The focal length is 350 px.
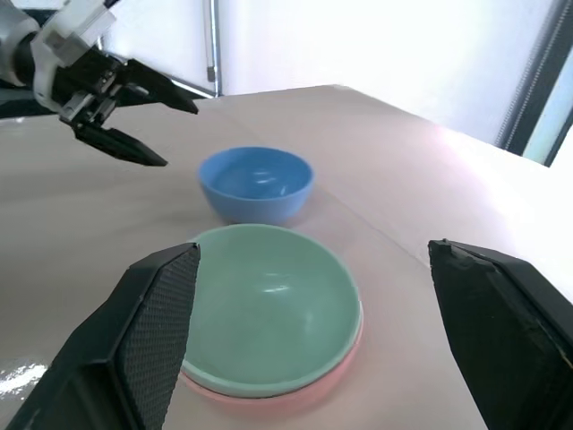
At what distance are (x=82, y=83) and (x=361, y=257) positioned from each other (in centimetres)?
30.4

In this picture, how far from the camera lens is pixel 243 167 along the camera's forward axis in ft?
1.420

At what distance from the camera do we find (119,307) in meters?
0.064

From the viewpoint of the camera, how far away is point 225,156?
421 mm

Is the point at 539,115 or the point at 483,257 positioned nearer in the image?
the point at 483,257

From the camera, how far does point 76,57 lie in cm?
29.0

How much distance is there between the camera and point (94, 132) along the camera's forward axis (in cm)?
30.7

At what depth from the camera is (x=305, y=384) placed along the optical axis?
0.609 ft

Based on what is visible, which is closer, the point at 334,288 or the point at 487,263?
the point at 487,263

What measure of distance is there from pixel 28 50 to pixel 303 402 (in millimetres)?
357

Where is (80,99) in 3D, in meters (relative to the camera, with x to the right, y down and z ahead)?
(-0.176, -0.101, 0.301)

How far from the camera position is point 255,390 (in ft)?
0.589

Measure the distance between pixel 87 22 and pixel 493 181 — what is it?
0.562 m

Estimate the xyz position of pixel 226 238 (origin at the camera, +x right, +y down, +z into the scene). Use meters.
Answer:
(-0.042, 0.017, 0.262)

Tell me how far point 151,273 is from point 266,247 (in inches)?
8.15

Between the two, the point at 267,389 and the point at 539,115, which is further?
the point at 539,115

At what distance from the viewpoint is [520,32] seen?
708mm

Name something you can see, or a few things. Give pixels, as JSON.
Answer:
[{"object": "pink bowl", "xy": [336, 381]}]
